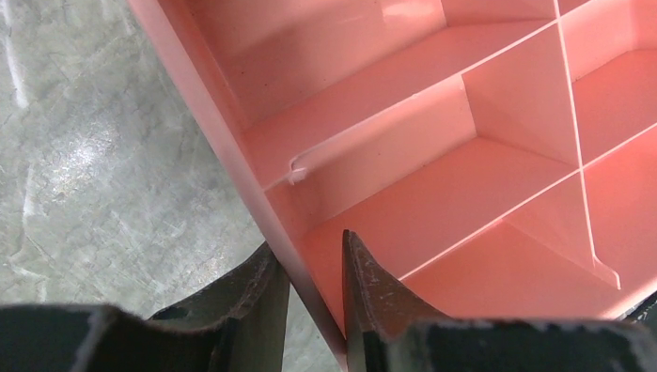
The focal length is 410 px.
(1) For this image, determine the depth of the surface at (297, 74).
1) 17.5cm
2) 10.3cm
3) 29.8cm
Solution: 1
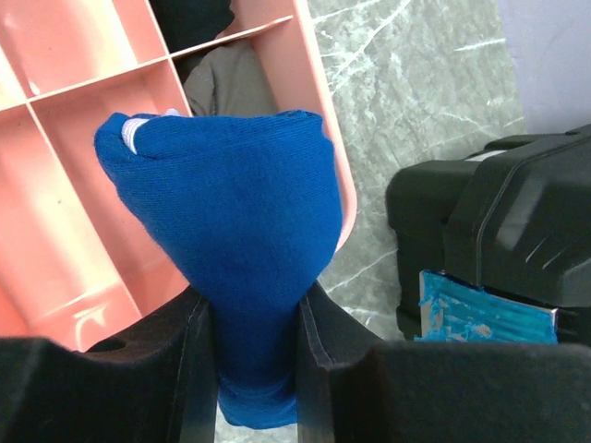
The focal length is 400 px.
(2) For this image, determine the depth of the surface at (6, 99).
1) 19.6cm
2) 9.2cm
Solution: 1
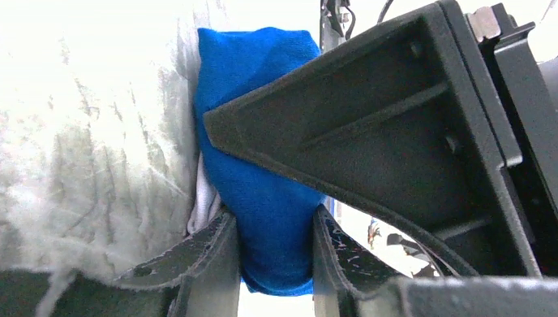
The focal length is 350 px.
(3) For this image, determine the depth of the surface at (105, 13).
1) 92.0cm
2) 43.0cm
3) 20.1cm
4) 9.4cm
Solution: 4
